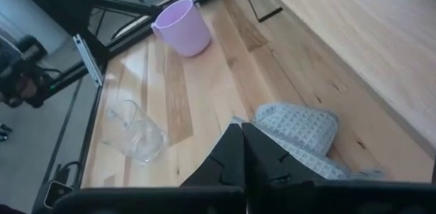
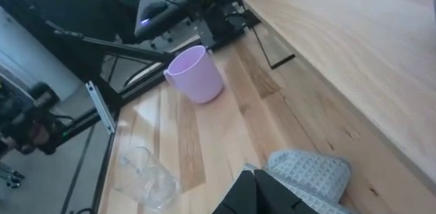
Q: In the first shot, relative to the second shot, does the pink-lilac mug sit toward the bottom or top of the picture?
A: top
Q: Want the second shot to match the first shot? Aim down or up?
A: down
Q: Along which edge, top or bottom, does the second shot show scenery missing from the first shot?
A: top
